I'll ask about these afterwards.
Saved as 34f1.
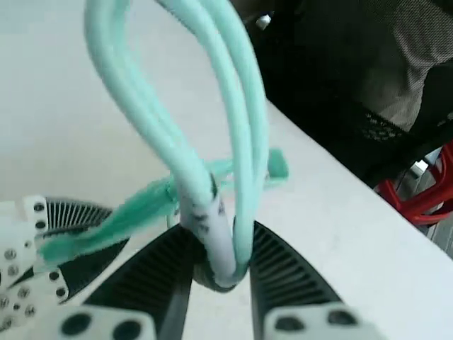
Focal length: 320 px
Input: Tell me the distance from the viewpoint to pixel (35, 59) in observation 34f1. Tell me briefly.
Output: It's about 42.6 centimetres away.
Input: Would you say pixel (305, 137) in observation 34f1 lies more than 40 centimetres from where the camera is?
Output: yes
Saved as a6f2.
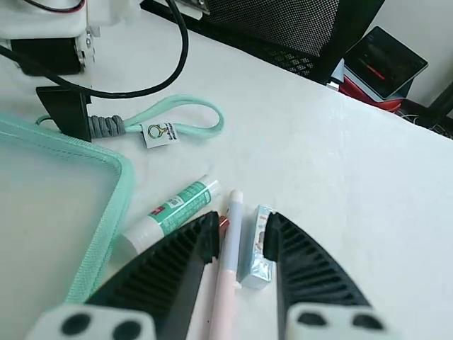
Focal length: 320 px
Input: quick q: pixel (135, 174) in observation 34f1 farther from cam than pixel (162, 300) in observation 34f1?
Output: yes
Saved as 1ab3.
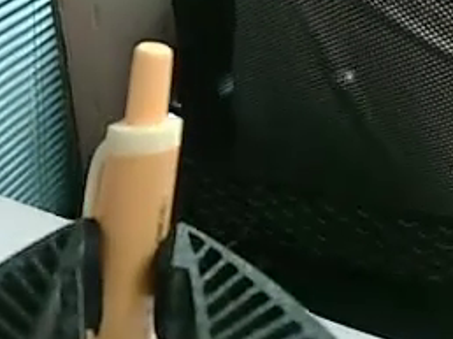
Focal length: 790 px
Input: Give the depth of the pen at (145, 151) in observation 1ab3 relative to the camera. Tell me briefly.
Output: It's roughly 13.2 centimetres from the lens.
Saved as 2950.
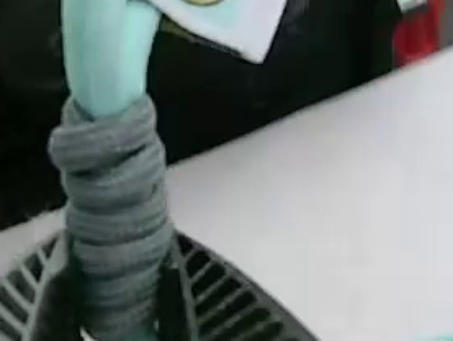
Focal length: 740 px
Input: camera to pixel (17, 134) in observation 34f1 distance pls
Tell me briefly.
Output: 37.8 centimetres from the camera.
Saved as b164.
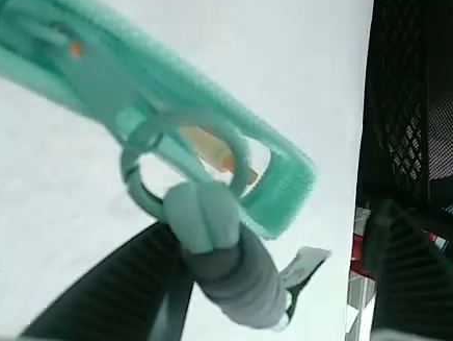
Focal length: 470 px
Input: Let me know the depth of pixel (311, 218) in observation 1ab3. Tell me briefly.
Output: Its depth is about 72.5 centimetres.
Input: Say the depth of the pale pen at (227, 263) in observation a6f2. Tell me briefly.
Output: Looks like 21.6 centimetres.
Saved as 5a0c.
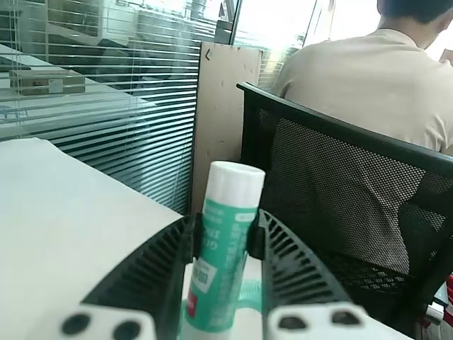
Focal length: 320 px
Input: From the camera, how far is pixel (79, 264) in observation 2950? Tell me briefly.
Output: Looks like 12.1 centimetres.
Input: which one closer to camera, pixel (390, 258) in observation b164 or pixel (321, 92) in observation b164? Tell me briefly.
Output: Pixel (390, 258) in observation b164 sits closer.
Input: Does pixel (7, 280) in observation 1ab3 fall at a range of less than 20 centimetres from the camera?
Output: yes
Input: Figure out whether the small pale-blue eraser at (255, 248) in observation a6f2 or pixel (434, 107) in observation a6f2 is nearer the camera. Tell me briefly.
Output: Pretty sure it's the small pale-blue eraser at (255, 248) in observation a6f2.
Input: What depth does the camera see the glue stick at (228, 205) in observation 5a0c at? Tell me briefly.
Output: Somewhere near 12.8 centimetres.
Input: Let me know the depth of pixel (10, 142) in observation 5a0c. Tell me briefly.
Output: About 62.5 centimetres from the camera.
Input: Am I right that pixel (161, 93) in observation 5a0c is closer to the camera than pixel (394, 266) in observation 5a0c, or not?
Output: no
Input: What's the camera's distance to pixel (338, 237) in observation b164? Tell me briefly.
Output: Around 51.7 centimetres.
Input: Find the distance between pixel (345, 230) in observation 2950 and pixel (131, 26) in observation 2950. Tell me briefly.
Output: approx 38.0 centimetres
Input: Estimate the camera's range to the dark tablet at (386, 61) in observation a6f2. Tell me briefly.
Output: It's 124.9 centimetres away.
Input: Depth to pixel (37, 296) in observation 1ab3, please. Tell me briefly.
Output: Around 11.2 centimetres.
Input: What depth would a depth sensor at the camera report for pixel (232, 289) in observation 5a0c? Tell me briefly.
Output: I'd estimate 13.5 centimetres.
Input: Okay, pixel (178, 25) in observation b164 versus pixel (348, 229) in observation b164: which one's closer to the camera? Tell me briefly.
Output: pixel (178, 25) in observation b164
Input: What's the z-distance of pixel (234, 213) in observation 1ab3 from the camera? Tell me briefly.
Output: 74.9 centimetres, roughly.
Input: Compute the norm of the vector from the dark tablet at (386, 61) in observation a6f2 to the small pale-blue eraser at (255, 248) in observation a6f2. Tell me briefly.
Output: ~127.4 centimetres
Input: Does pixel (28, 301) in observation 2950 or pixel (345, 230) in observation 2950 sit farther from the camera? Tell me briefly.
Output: That's pixel (345, 230) in observation 2950.
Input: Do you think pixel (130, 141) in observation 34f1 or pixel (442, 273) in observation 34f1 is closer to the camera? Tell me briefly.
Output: Pixel (130, 141) in observation 34f1 is the nearer one.
